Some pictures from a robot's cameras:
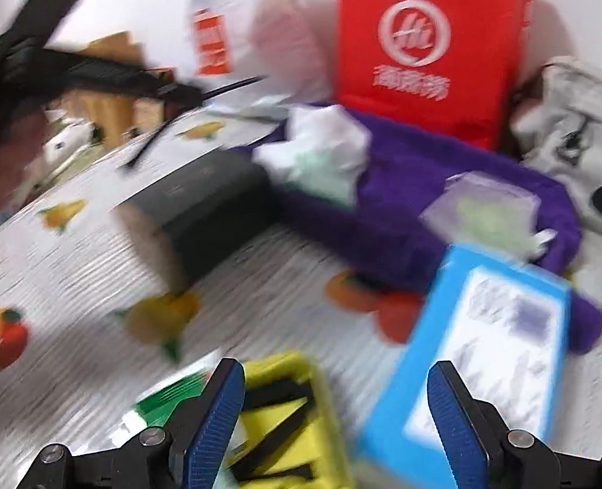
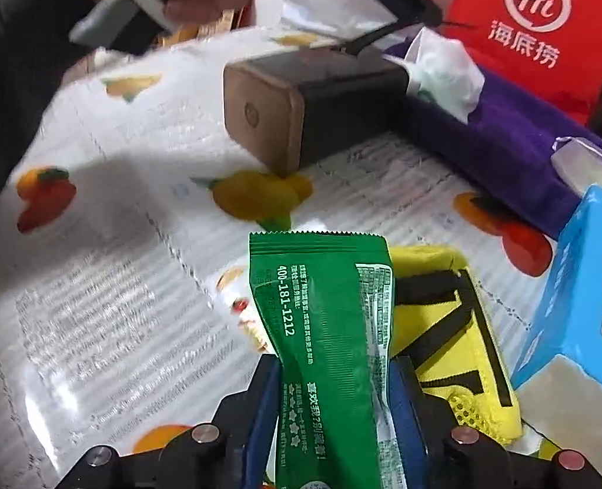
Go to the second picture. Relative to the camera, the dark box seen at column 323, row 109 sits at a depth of 9 inches.
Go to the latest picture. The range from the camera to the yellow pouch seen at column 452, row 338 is 6 inches.
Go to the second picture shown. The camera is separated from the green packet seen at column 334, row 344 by 5 inches.
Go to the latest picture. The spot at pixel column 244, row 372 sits 6 inches from the camera.
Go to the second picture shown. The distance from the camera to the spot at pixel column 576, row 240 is 6 inches.
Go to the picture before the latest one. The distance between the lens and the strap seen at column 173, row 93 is 9 inches.
